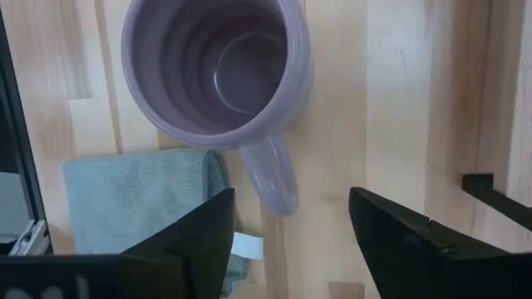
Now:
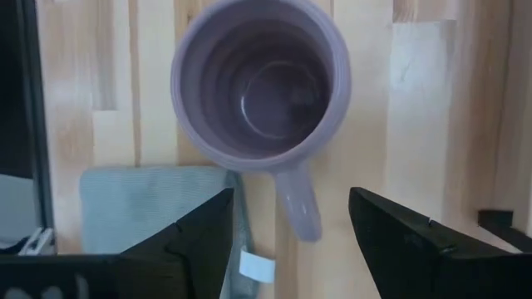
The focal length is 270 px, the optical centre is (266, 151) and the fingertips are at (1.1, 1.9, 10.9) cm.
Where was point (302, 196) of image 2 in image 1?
[269, 170]
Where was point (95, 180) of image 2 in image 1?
[78, 170]
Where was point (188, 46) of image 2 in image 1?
[135, 21]
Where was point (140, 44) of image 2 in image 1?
[107, 28]
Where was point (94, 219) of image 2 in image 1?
[82, 209]
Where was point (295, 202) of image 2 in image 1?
[262, 176]
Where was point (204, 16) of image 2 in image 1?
out of view
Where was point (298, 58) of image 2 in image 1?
[268, 27]
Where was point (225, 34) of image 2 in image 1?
[178, 7]
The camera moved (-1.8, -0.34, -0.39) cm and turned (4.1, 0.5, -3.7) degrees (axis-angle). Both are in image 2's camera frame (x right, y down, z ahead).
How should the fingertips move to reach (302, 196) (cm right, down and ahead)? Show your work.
Match in image 1: (269, 170)
Lens distortion: small
Corrected for the turn = (269, 170) rotated by (-4.1, -0.5, 3.7) degrees = (265, 190)
Parallax in x = 265 - 302 = -37 px
Pixels from centre = 265 - 266 = -1 px
Depth = (focal length * move right - pixels from centre * move ahead) / parallax = (270 * (-1.8) - (-1) * (-0.39)) / (-37) = (-486 - 0.39) / (-37) = -486.39 / (-37) = 13.1 cm
Right of the camera = (x - centre x) * depth / focal length = (302 - 266) * 13.1 / 270 = 1.7 cm
Down from the camera = (y - centre y) * depth / focal length = (196 - 151) * 13.1 / 270 = 2.2 cm
Offset = (right, down, depth) - fingertips = (1.7, 2.2, 13.1) - (1.1, 1.9, 10.9) = (0.6, 0.3, 2.2) cm
Between the fingers? no
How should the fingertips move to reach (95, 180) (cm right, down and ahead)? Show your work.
Match in image 1: (78, 170)
Lens distortion: small
Corrected for the turn = (78, 170) rotated by (-4.1, -0.5, 3.7) degrees = (72, 177)
Parallax in x = 72 - 95 = -23 px
Pixels from centre = 72 - 266 = -194 px
Depth = (focal length * move right - pixels from centre * move ahead) / parallax = (270 * (-1.8) - (-194) * (-0.39)) / (-23) = (-486 - 75.66) / (-23) = -561.66 / (-23) = 24.4 cm
Right of the camera ~ -15.7 cm
Down from the camera ~ 2.7 cm
Offset = (right, down, depth) - fingertips = (-15.7, 2.7, 24.4) - (1.1, 1.9, 10.9) = (-16.8, 0.8, 13.5) cm
Between the fingers? no
